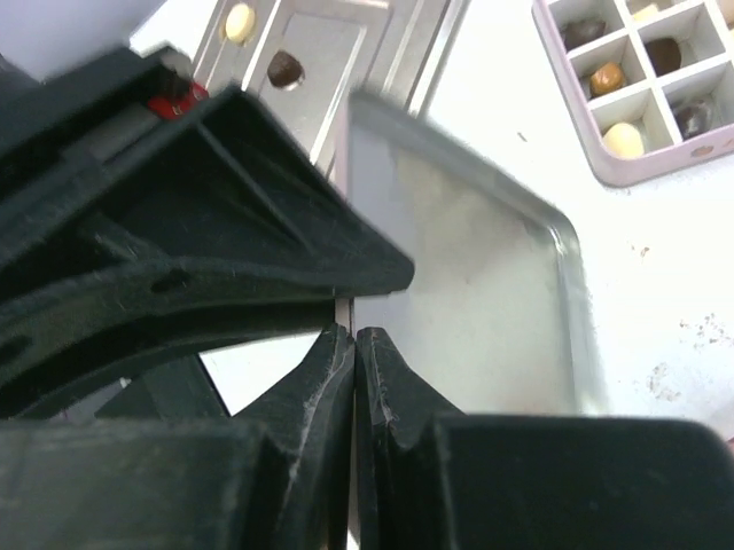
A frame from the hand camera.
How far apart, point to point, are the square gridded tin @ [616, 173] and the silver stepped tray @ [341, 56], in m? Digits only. 0.270
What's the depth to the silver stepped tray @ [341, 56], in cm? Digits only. 46.8
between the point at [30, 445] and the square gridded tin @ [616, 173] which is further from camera square gridded tin @ [616, 173]
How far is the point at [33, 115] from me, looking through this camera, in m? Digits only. 0.101
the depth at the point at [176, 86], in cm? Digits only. 13.3
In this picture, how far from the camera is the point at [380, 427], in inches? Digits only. 3.0
